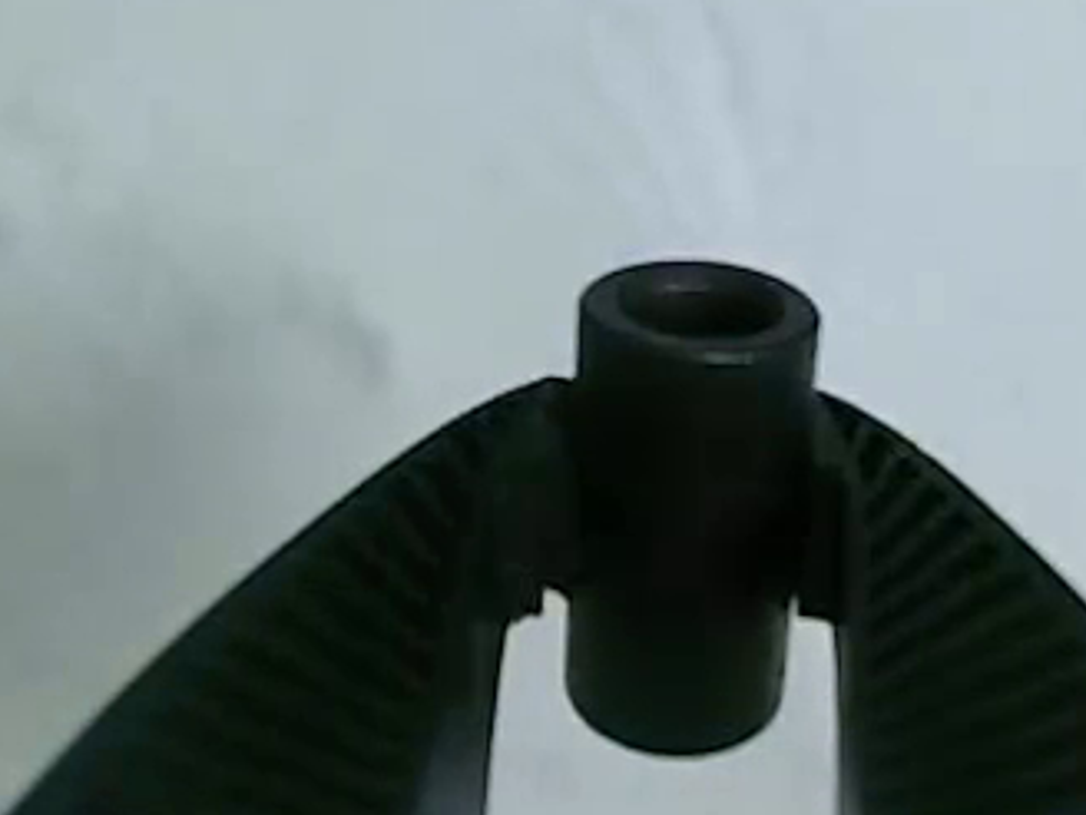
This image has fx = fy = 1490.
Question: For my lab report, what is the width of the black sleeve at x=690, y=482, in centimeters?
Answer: 2.1 cm.

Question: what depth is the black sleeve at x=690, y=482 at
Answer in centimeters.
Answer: 12.8 cm.

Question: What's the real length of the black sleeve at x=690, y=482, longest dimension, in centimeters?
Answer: 4.6 cm.

